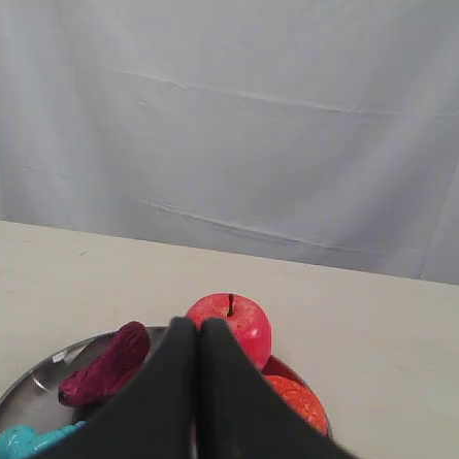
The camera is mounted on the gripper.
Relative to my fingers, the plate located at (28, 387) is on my left.
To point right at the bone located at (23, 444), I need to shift 11 centimeters to the left and 19 centimeters down.
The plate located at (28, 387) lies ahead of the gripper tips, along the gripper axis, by 26 centimeters.
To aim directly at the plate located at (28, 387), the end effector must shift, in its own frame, down.
